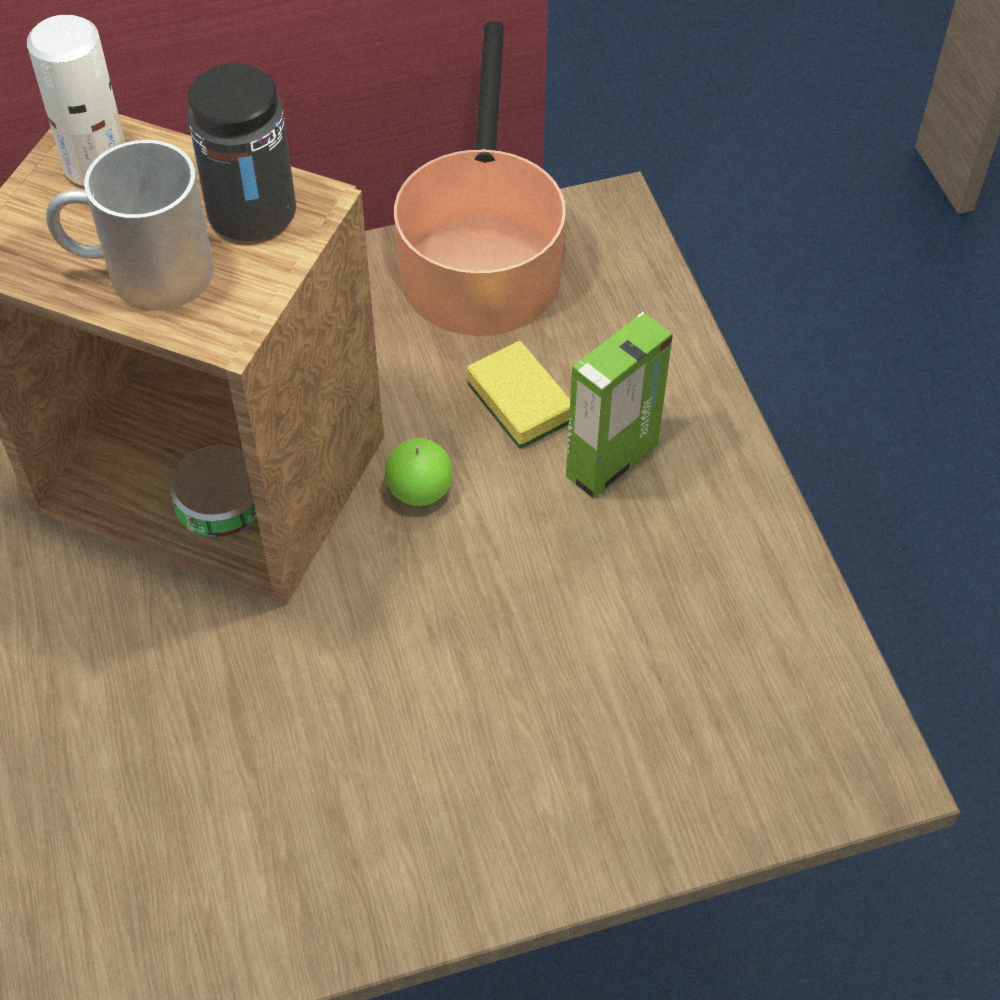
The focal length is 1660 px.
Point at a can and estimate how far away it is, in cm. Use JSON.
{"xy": [213, 492], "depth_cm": 149.9}
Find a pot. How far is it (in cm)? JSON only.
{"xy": [481, 227], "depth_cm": 175.0}
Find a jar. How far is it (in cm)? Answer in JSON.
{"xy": [241, 151], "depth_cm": 121.4}
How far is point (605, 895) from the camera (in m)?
1.331
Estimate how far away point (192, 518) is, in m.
1.490
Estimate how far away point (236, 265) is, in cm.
128.2
